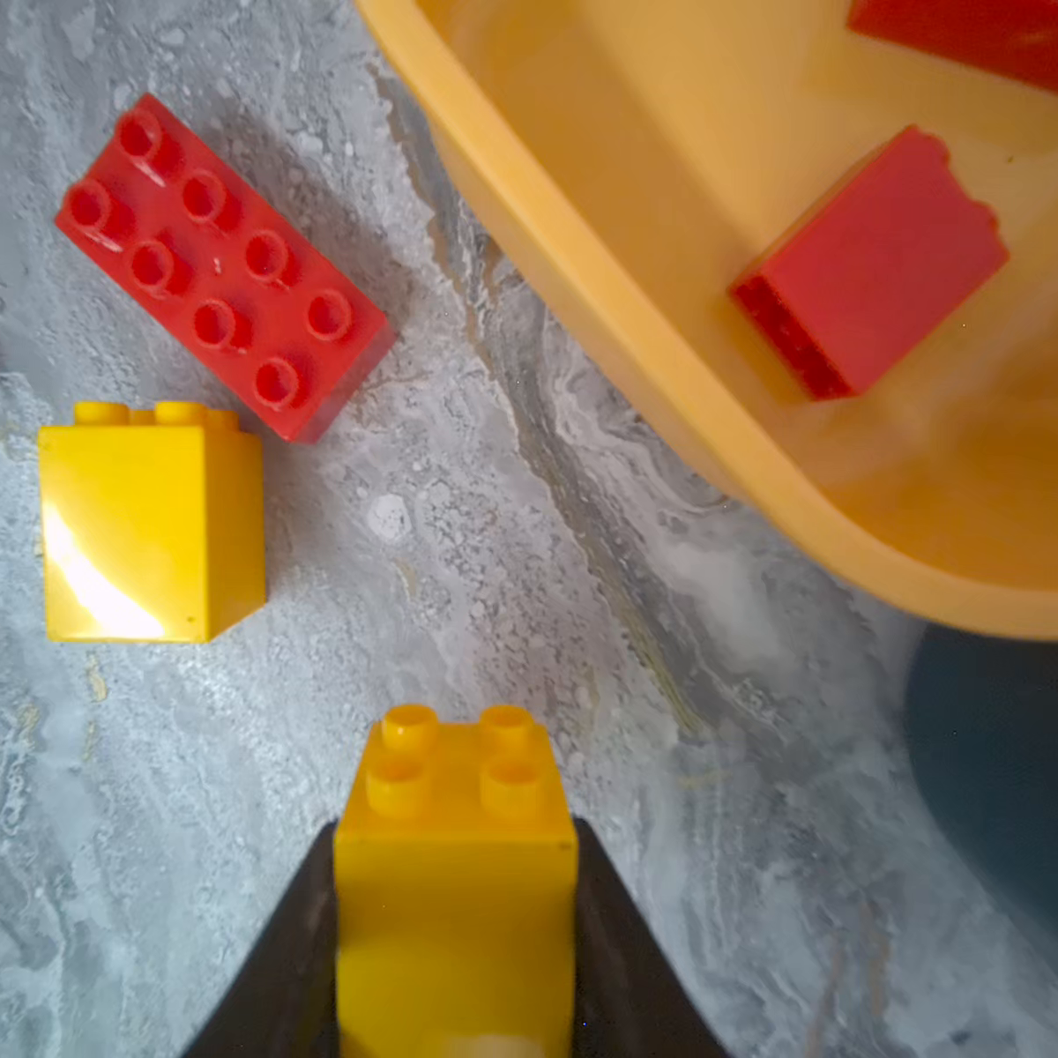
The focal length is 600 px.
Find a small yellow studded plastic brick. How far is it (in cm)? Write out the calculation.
Pixel: (453, 839)
Edges: (335, 881), (575, 881)
Apparent size = 575 - 335 = 240 px
Actual size ~ 3.1 cm
Depth = focal length * actual size / apparent size = 600 * 3.1 / 240 = 7.8 cm
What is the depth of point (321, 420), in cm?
13.0
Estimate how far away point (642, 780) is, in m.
0.144
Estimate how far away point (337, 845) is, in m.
0.077
